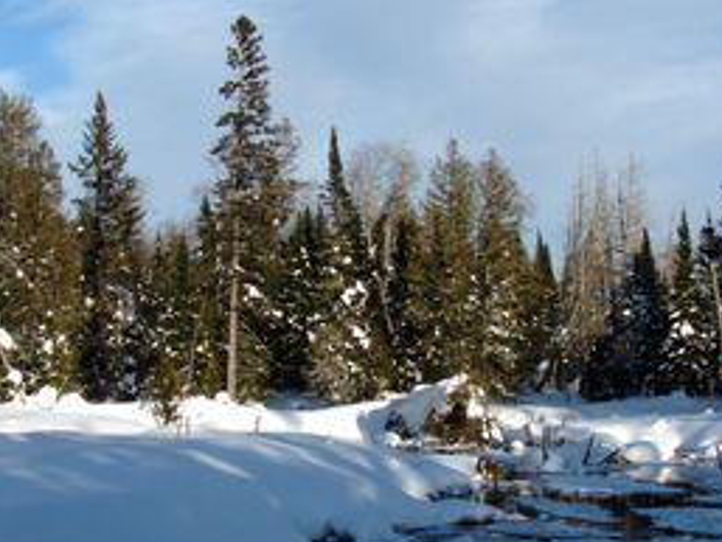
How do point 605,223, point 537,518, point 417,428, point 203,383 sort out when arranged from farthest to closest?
point 605,223 → point 203,383 → point 417,428 → point 537,518

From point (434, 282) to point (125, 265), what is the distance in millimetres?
13391

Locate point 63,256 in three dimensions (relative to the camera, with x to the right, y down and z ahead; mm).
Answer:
(-11566, -461, 42938)

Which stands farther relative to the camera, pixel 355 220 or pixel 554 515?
pixel 355 220

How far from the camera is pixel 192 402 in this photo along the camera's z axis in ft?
115

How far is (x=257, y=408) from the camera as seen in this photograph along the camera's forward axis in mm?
36117

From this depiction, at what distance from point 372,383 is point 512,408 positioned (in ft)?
20.6

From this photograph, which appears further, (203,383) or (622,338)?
(622,338)

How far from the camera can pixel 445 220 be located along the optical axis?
1813 inches

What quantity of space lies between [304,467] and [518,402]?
29.9 meters

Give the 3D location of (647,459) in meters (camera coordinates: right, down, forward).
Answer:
(8.66, 5.69, 30.74)

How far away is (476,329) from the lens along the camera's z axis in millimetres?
42687

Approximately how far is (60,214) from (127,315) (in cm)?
512

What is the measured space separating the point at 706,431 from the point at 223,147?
19.8 meters

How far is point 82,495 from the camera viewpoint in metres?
12.3

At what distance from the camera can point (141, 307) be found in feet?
146

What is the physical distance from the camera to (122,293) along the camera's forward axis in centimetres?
4569

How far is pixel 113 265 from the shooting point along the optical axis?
4557 centimetres

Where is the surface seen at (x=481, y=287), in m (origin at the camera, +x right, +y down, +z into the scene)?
(5.01, 0.71, 43.24)

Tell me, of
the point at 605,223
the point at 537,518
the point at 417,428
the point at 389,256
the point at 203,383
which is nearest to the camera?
the point at 537,518

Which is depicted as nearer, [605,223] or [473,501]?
[473,501]

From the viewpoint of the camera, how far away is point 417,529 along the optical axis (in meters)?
18.0

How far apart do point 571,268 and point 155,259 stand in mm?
23473
